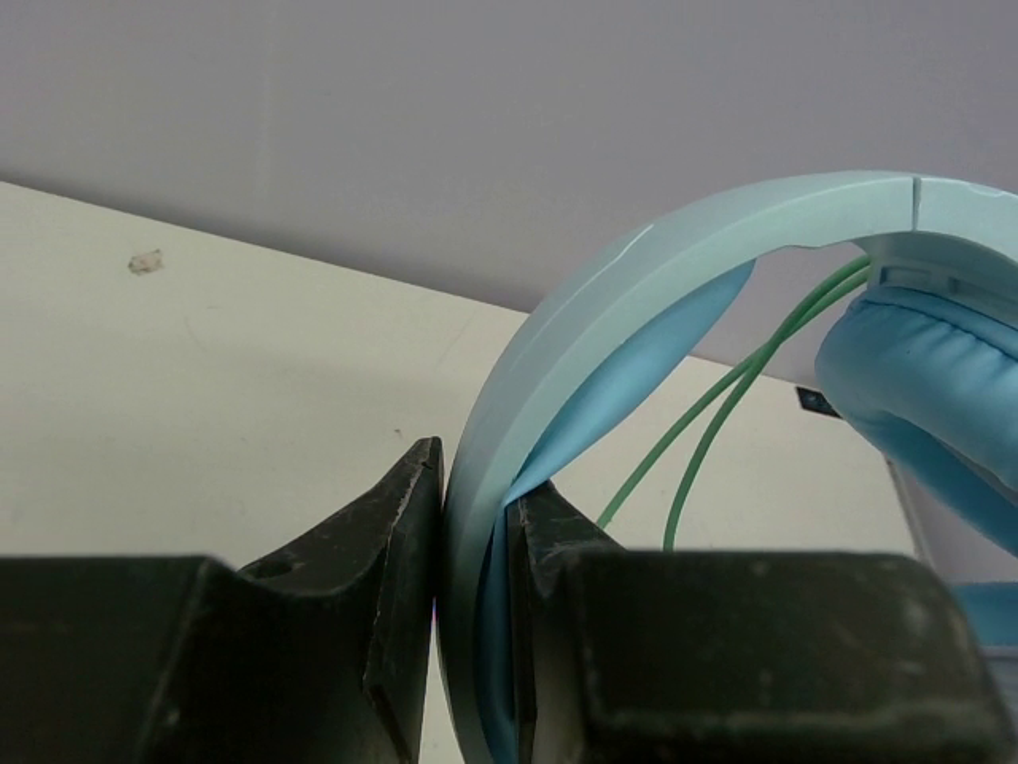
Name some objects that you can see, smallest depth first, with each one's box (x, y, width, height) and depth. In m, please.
- small black object: [507, 485, 508, 279], 0.036 m
- small black object: [0, 438, 442, 326], 0.054 m
- small black object: [795, 387, 46, 32], 0.754 m

